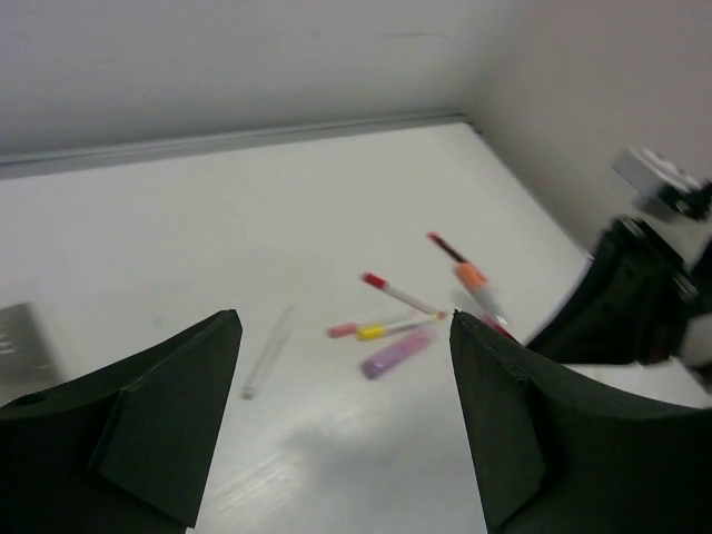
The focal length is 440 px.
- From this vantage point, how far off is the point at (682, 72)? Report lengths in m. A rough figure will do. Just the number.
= 0.74
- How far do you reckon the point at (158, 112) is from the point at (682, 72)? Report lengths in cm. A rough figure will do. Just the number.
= 84
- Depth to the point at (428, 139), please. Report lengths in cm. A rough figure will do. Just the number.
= 86
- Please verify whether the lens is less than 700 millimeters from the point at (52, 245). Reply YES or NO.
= YES
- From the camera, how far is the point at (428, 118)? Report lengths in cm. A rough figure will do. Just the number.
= 94
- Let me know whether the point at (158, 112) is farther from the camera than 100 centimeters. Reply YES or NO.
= NO
